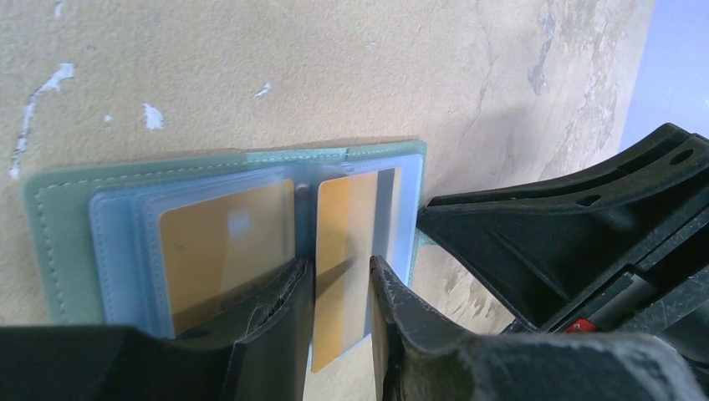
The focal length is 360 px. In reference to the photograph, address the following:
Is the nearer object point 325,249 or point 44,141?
point 44,141

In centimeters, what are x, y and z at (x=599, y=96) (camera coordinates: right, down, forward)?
(27.1, -12.2, 40.2)

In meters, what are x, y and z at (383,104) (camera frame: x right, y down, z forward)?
(0.011, -0.046, 0.165)

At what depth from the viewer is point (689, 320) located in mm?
140

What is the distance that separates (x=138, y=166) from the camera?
102mm

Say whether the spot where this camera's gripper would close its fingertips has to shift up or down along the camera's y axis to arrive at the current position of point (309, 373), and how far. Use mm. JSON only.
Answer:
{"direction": "down", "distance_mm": 59}

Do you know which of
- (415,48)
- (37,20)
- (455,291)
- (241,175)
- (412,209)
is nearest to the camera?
(37,20)

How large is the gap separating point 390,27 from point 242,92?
0.08 m

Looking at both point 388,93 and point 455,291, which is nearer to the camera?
point 388,93

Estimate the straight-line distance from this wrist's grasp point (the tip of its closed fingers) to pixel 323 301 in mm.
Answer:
19

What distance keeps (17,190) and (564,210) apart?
0.18 meters

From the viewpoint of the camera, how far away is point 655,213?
13.7 cm

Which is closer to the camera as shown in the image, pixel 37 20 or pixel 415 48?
pixel 37 20

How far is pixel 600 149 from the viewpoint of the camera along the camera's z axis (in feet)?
1.51

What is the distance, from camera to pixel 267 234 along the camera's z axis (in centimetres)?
13.8

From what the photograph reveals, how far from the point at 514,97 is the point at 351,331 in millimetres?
196

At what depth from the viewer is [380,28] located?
0.15 m

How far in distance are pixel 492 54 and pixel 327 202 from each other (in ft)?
0.50

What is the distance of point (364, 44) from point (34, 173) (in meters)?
0.12

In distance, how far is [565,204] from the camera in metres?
0.15

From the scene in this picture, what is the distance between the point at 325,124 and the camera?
0.14 metres

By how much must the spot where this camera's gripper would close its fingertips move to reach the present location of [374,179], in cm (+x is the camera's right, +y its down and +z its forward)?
(1.4, -3.6, 1.4)

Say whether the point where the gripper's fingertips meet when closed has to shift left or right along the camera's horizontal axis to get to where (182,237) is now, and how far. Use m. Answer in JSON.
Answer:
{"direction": "left", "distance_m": 0.049}

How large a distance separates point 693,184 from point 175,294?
0.18 metres

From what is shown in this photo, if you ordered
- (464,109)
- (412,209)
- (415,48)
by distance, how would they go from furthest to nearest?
(464,109) → (412,209) → (415,48)

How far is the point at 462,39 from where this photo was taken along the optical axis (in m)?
0.20

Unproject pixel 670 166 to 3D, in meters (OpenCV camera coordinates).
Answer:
(0.116, -0.014, 0.133)
